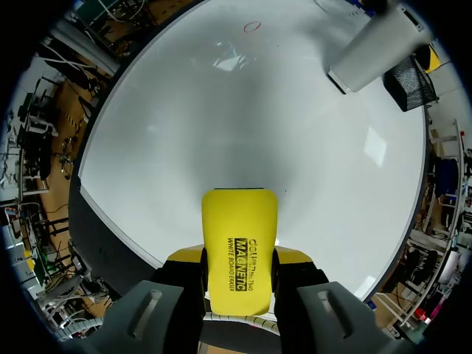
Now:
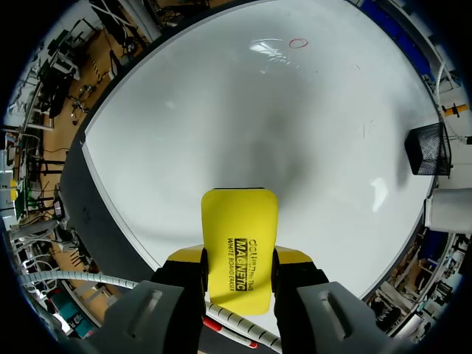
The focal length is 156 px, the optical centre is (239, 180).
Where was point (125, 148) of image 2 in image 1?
[121, 182]
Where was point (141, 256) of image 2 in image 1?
hidden
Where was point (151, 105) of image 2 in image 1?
[132, 134]
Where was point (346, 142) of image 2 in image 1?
[326, 108]
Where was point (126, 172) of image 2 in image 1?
[128, 204]
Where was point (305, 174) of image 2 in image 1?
[297, 150]
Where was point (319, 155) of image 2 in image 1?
[304, 128]
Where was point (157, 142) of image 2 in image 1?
[148, 166]
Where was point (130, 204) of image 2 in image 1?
[141, 233]
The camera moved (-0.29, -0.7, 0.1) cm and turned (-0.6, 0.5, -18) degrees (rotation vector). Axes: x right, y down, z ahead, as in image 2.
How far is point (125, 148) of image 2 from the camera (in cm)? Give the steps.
In image 1: (121, 182)
Lens distortion: too large to triangulate
Estimated depth: about 16.5 cm
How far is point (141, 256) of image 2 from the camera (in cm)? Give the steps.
In image 1: hidden, so can't triangulate
Estimated depth: about 16.9 cm
